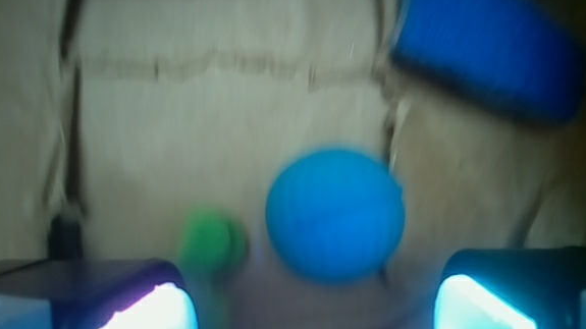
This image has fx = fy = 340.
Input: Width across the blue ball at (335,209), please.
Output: 1.5 in
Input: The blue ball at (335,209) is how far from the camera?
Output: 3.3 in
